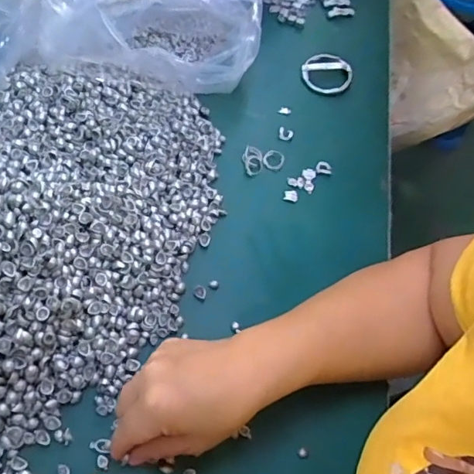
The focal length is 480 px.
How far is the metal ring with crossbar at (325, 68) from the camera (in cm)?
58.2
